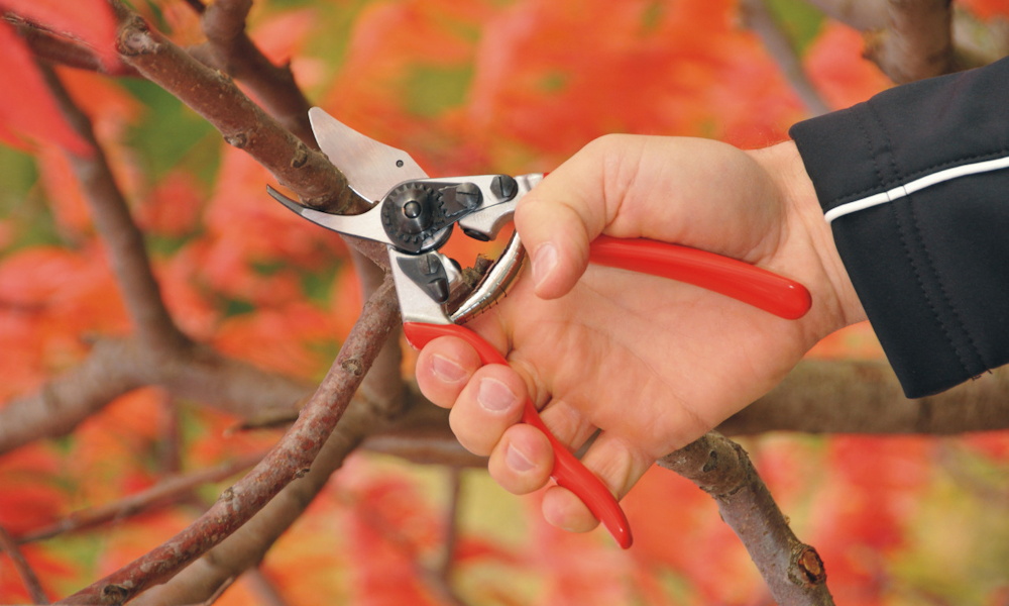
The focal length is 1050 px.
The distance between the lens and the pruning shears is 0.396 m.
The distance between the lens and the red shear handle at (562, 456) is 0.390 m.
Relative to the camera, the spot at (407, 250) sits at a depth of 0.381 m.
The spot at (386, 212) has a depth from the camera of 0.381 m.
